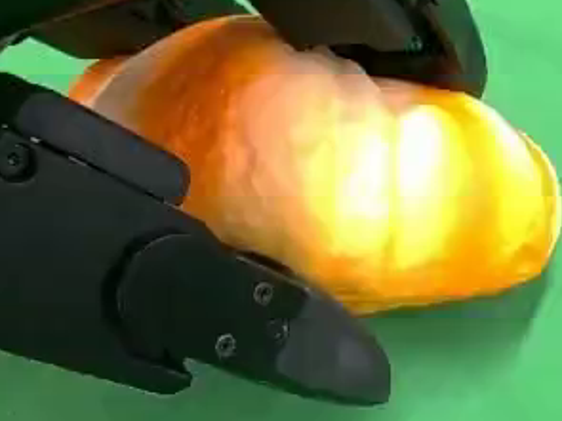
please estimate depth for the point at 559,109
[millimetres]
196 millimeters.

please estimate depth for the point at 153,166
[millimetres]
97 millimeters.

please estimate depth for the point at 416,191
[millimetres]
129 millimeters.

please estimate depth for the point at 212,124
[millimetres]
123 millimeters.

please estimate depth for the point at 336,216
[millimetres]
123 millimeters.

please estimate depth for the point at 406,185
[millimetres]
128 millimeters.

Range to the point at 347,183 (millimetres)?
124 millimeters.

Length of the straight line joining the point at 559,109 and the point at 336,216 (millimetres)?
102 millimeters.

